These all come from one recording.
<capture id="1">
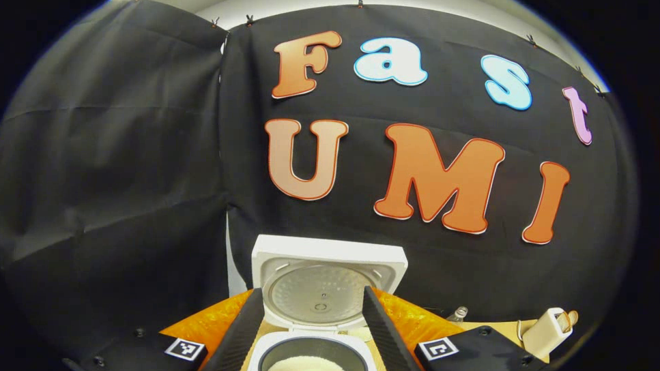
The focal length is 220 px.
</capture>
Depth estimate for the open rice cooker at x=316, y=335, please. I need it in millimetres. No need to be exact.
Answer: 348
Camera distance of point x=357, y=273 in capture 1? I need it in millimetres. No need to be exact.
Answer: 293
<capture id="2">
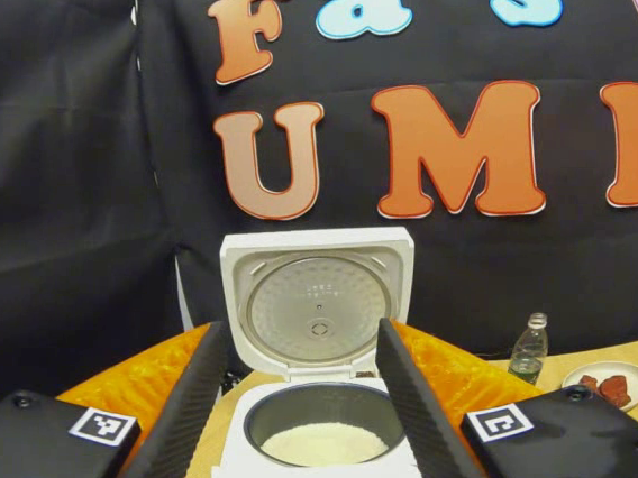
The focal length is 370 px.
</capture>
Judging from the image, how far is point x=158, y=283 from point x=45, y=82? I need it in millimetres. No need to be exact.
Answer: 752
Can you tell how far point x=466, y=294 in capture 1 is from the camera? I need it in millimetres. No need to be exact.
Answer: 507
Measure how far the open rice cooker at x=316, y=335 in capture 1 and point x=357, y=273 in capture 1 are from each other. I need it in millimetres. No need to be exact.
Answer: 221
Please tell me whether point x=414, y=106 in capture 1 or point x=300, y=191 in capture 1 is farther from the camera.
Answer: point x=300, y=191 in capture 1
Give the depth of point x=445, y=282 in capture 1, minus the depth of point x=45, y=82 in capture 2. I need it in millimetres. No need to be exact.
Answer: -81
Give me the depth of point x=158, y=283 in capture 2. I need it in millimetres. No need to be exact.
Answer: 1052
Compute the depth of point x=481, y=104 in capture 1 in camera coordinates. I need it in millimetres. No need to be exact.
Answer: 483
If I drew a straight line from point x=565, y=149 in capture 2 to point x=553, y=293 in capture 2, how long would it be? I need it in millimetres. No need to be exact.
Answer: 330
